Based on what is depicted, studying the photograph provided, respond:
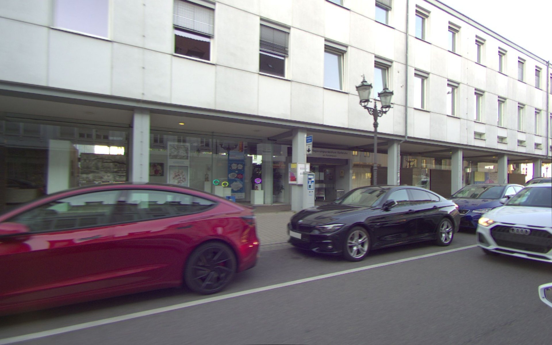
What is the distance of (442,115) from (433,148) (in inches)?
138

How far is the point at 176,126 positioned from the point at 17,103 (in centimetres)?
502

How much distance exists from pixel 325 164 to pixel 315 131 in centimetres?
569

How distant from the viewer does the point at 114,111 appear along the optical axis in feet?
31.9

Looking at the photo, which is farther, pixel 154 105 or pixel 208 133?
pixel 208 133

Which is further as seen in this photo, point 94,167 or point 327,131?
point 327,131

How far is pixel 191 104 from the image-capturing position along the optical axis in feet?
31.6

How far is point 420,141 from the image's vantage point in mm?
16863

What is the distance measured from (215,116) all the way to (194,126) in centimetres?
203

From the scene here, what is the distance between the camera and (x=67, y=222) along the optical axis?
423 centimetres

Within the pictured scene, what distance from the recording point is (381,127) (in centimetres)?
1441

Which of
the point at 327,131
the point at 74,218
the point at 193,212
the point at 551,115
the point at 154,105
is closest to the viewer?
the point at 193,212

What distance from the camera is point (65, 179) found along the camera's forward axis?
412 inches

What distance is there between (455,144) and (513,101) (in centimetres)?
875

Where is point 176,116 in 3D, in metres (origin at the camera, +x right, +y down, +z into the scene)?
(-3.75, -2.07, 10.41)

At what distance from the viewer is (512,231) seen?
17.2 ft

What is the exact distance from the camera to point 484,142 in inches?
776

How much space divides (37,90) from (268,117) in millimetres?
7089

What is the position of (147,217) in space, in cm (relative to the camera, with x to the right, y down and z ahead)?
(-222, 70, 483)

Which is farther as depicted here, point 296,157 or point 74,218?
point 296,157

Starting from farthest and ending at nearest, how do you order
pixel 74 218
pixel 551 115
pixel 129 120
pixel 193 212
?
1. pixel 551 115
2. pixel 129 120
3. pixel 74 218
4. pixel 193 212

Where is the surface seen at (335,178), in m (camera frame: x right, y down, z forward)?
(3.62, 0.26, 17.77)

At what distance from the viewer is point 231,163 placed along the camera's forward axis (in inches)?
606
